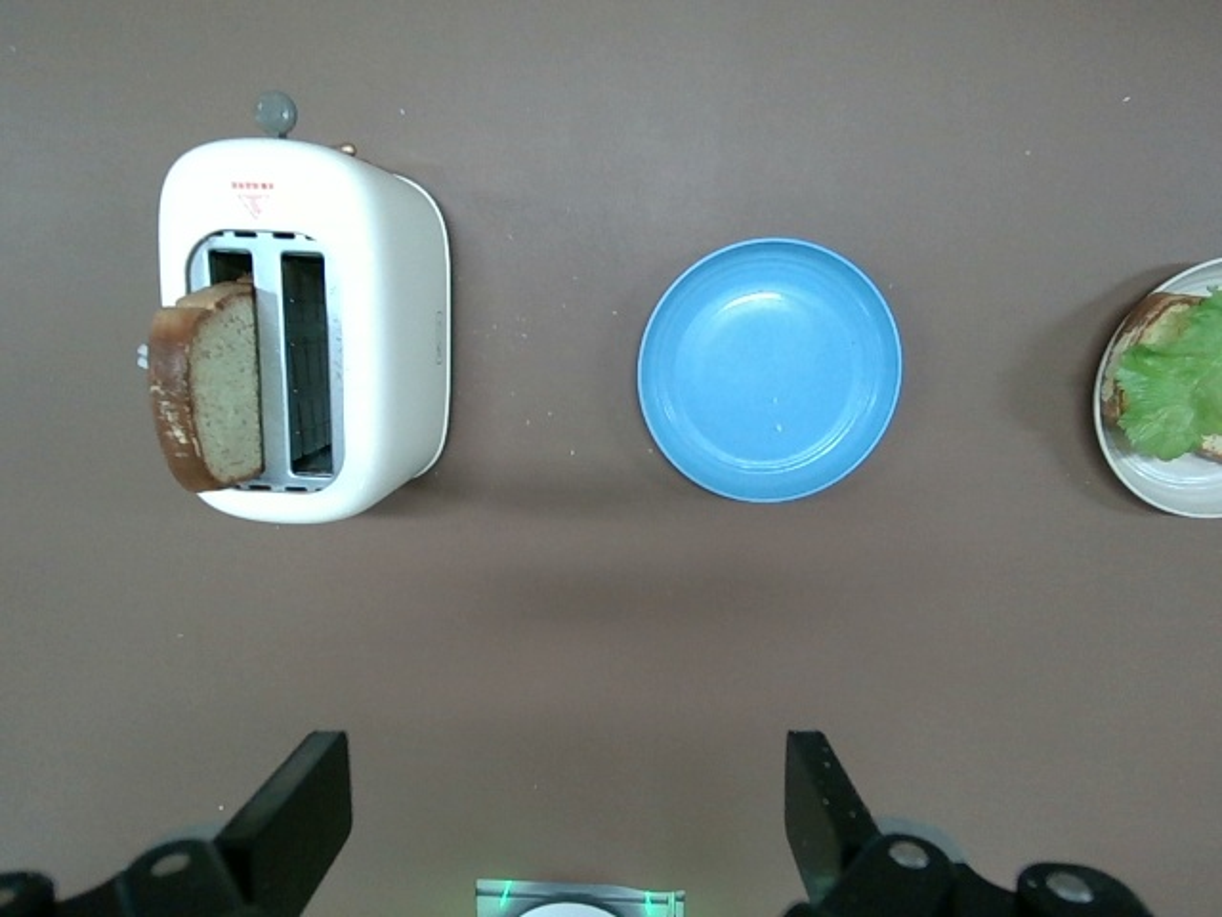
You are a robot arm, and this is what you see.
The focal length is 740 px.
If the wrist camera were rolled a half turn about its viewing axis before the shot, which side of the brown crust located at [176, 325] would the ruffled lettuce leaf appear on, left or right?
left
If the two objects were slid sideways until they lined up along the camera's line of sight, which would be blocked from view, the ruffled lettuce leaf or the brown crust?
the ruffled lettuce leaf
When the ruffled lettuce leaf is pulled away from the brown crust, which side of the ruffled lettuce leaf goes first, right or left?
right
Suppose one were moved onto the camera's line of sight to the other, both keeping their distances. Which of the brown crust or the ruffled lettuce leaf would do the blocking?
the brown crust
